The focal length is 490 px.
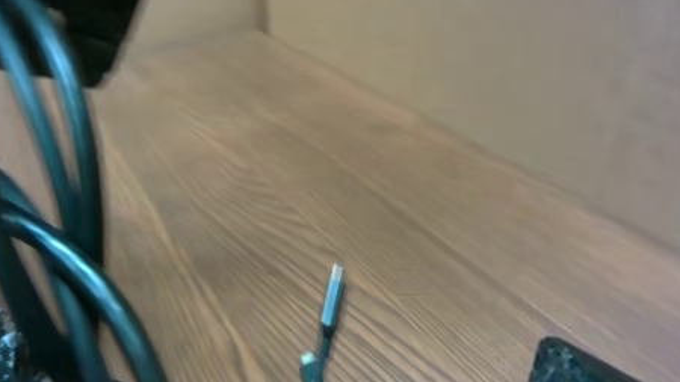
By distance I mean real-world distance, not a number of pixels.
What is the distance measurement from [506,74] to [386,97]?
21.3 centimetres

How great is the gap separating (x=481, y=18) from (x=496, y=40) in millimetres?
31

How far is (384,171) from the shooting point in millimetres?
578

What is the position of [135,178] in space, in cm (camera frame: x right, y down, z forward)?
(-24.3, -1.4, 56.1)

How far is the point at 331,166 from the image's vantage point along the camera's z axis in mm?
584

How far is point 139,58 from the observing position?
34.77 inches

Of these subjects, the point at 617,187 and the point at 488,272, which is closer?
the point at 488,272

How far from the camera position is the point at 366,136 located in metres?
0.642

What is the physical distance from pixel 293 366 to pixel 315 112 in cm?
41.3

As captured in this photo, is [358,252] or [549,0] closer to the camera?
[358,252]

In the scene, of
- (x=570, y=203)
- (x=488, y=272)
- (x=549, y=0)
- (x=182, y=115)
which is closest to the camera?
(x=488, y=272)

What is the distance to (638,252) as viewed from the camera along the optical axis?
0.472m

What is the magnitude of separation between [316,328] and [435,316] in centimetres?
9.7

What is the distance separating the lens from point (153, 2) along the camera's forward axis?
35.01 inches

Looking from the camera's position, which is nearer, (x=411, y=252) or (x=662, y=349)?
(x=662, y=349)

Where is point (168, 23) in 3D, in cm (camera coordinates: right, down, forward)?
(-33.6, -32.8, 92.4)

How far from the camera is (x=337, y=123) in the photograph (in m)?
0.673

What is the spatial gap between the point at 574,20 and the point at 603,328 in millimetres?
283

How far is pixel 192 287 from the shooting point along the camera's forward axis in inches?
16.72

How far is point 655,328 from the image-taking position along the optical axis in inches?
15.84

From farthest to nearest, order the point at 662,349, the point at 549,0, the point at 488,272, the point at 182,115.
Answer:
the point at 182,115 → the point at 549,0 → the point at 488,272 → the point at 662,349

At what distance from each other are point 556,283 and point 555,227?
0.078m

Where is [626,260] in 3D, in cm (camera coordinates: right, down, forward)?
(25.4, 6.2, 46.3)
